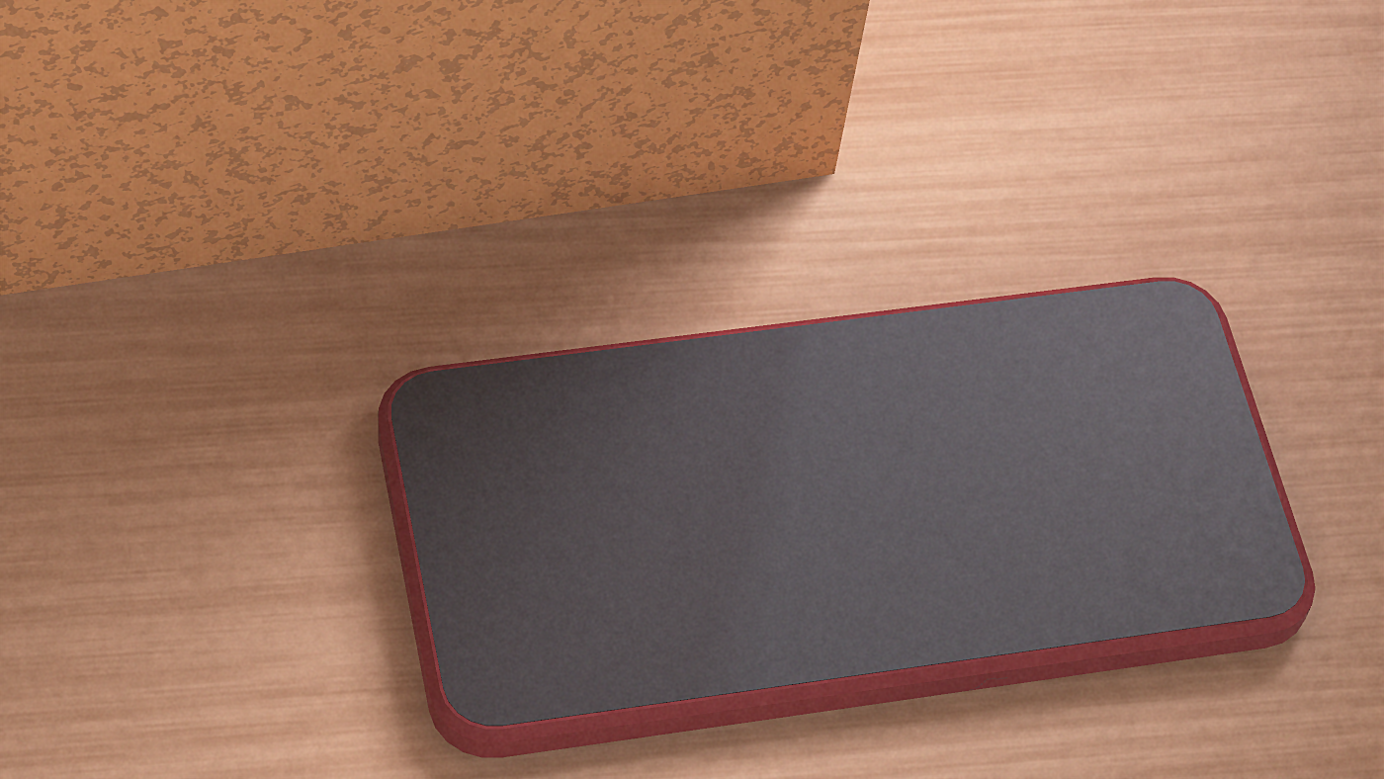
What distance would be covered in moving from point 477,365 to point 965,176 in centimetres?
9.6

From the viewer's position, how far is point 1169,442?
1.952 feet

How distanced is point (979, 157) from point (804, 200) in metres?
0.032

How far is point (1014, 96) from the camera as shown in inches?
25.24

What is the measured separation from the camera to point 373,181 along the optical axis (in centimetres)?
59.8

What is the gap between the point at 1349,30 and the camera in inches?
25.82

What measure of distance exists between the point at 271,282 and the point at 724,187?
7.8 centimetres

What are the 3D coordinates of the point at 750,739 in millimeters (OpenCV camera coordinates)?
(9, 54, 568)

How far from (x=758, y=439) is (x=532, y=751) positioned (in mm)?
64

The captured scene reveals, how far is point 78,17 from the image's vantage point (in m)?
0.546

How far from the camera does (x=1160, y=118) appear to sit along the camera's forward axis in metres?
0.641

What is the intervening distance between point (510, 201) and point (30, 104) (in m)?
0.088

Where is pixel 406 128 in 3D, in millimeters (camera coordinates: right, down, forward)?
(-45, -42, 589)

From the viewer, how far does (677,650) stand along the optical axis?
0.566m

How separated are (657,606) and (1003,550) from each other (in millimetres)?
56

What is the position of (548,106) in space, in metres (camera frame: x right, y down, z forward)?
(-0.023, -0.045, 0.593)

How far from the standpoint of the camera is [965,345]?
1.974 feet

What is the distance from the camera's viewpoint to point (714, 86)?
599 mm
